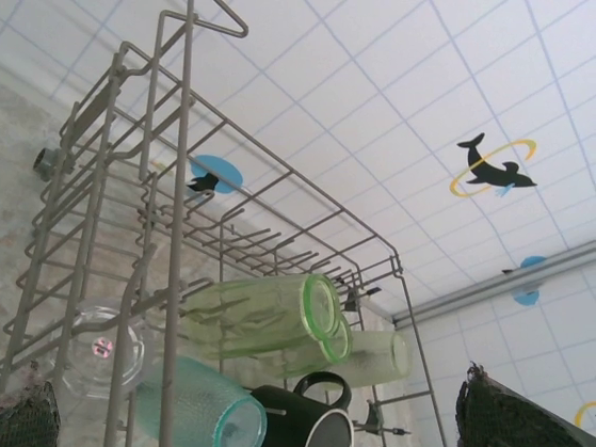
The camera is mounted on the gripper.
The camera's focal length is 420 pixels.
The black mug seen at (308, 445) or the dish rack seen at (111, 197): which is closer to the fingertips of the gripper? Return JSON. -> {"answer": "black mug"}
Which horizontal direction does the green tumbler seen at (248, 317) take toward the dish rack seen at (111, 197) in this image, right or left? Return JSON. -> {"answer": "left"}
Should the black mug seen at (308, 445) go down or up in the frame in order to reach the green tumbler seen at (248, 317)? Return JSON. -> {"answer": "up"}
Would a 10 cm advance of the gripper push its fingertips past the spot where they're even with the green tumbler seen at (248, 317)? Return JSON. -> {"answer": false}
